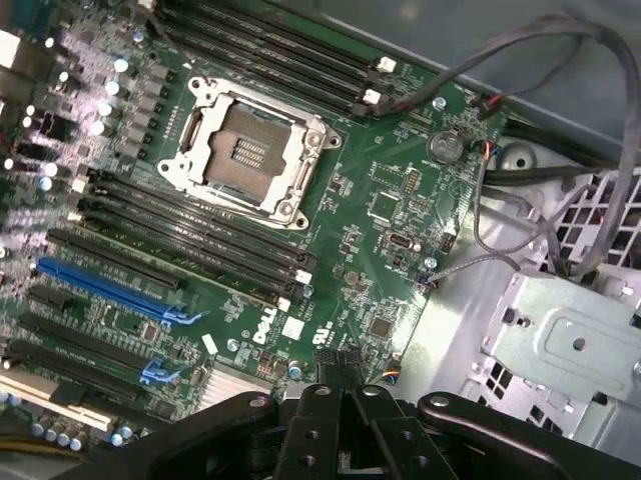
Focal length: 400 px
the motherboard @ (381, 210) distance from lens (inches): 10
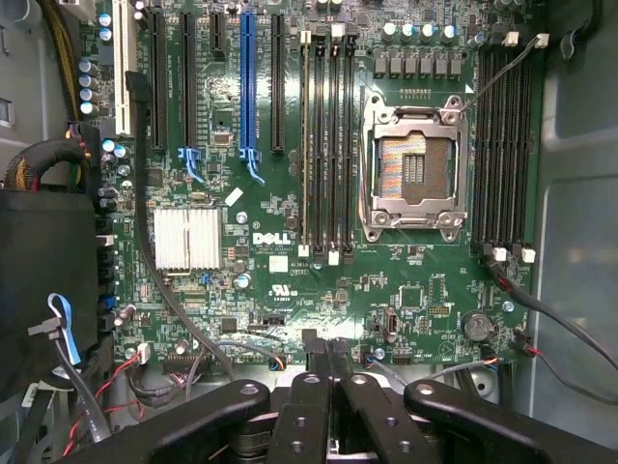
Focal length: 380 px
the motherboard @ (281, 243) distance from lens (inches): 11
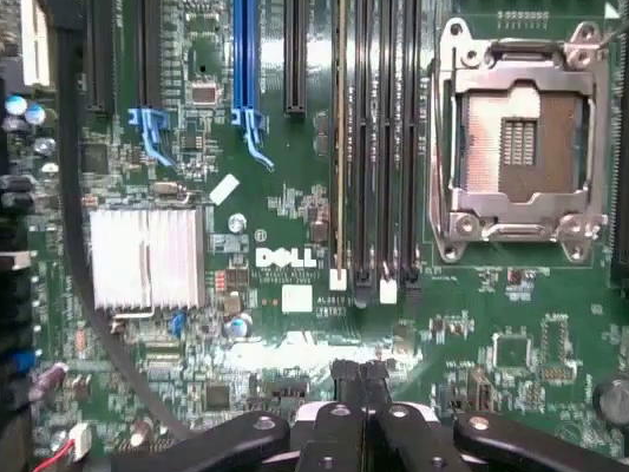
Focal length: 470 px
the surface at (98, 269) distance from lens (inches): 8
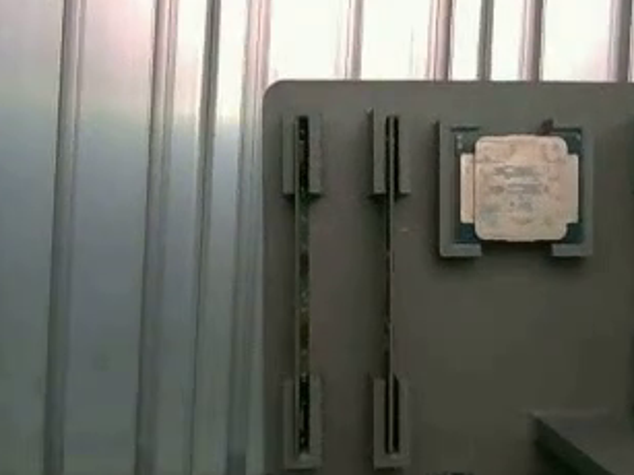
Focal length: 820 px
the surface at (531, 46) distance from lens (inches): 14
